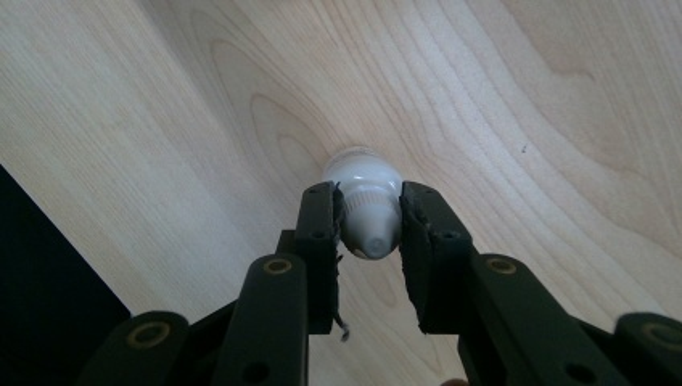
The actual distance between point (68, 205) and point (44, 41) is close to 78 mm.
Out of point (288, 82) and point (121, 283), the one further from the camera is point (121, 283).
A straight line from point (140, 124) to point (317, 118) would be 85 mm long.
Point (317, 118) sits 161 mm from the camera.
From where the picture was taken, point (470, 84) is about 154 mm away.
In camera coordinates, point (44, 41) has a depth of 159 mm.
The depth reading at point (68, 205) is 177 mm.
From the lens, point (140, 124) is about 166 mm away.
